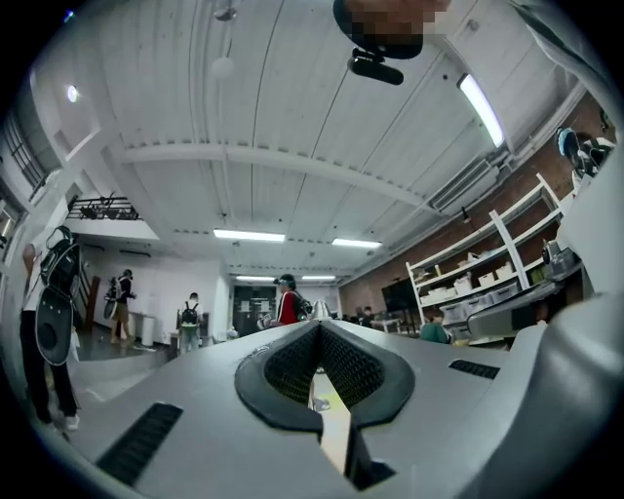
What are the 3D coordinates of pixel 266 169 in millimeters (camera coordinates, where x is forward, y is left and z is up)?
(1818, 689, 1102)

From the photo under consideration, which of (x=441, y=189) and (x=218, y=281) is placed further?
(x=218, y=281)

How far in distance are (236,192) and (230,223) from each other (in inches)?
34.40

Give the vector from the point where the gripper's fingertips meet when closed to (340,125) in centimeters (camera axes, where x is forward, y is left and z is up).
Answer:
(129.1, -26.6, 149.4)

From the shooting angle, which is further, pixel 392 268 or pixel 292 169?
pixel 392 268

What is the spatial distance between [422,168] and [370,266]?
3.950 metres

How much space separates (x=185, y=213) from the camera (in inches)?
87.84

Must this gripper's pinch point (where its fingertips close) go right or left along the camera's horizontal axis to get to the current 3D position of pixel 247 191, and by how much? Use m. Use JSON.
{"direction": "left", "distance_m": 1.098}

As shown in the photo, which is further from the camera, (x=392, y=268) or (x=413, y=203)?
(x=392, y=268)

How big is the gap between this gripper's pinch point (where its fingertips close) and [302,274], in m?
5.559

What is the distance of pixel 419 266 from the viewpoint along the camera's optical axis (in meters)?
3.057

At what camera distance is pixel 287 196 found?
230.7 centimetres

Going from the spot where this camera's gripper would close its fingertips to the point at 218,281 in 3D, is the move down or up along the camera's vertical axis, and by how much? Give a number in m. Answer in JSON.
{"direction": "down", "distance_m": 0.882}

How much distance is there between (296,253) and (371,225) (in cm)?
221.1

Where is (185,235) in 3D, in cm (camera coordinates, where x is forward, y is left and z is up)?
(274.8, 303.7, 32.6)

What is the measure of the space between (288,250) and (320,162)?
8.867 ft

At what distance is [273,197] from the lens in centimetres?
228.6

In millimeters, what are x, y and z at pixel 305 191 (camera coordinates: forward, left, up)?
(2268, 182, 930)

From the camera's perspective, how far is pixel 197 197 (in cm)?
198.4

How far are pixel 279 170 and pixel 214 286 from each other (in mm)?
3649

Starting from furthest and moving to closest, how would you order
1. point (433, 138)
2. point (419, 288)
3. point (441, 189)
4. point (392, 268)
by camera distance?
point (392, 268), point (419, 288), point (441, 189), point (433, 138)

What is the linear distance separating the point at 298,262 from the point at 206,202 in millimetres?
3311

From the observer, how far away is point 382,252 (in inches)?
186.20

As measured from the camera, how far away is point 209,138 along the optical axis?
1280 mm

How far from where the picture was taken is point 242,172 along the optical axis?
179.5 cm

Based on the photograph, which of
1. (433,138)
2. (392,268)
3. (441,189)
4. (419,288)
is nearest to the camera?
(433,138)

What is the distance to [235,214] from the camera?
98.56 inches
